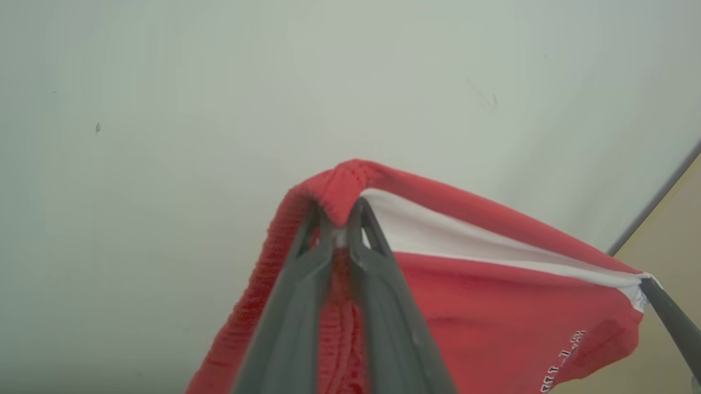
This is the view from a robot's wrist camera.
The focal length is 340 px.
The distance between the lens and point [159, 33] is 26.4 centimeters.
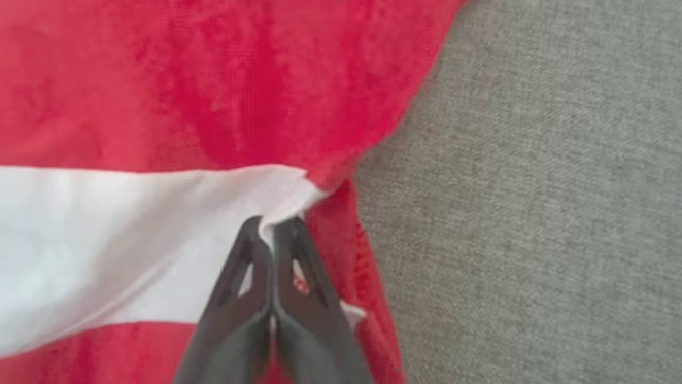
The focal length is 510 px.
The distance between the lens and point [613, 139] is 12.3 centimeters.
